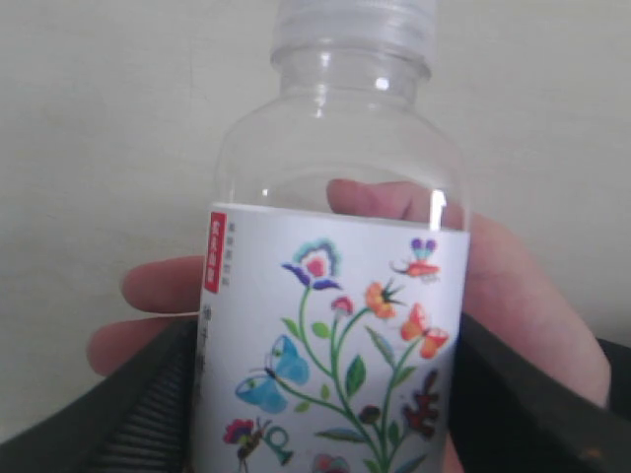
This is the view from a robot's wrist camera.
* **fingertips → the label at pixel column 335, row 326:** 1.5 inches.
